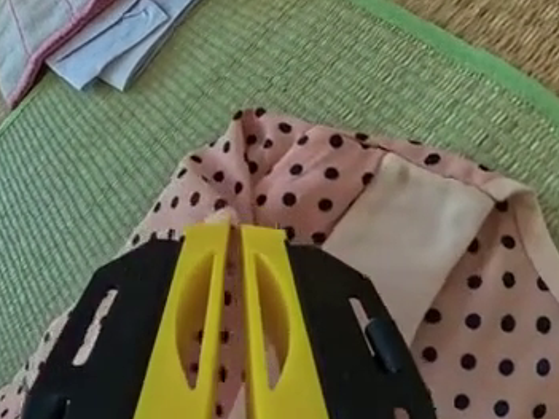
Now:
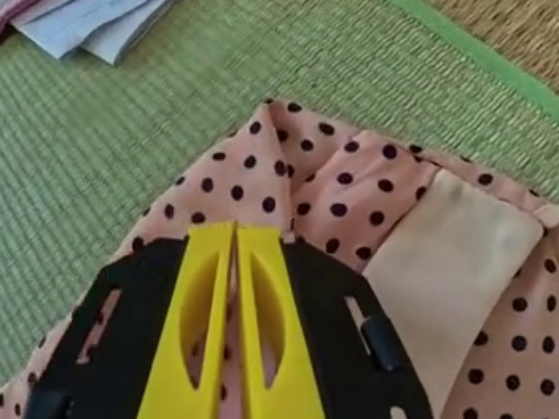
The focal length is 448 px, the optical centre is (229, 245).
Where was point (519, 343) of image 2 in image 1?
[474, 320]
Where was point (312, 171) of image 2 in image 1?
[270, 166]
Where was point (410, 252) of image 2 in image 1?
[360, 234]
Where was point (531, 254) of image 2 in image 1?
[482, 228]
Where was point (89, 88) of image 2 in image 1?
[106, 113]
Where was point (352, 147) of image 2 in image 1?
[304, 141]
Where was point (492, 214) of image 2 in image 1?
[440, 191]
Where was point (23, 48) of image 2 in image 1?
[56, 84]
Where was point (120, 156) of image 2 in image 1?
[127, 169]
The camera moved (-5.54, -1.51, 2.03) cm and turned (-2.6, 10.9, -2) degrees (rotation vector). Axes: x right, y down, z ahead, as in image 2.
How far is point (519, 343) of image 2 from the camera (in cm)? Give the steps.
In image 1: (474, 320)
Lens distortion: too large to triangulate
Depth ≈ 16.1 cm
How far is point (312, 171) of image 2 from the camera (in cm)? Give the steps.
In image 1: (270, 166)
Lens distortion: small
With the camera's turn undone = (270, 166) rotated by (2.6, -10.9, 2) degrees = (188, 145)
Shift in x = 188 − 312 = -124 px
Pixels from centre = 188 − 229 = -41 px
Depth = (focal length × move right − pixels from centre × move ahead) / shift = (448 × (-5.54) − (-41) × 2.03) / (-124) = (-2481.92 − (-83.23)) / (-124) = -2398.69 / (-124) = 19.3 cm
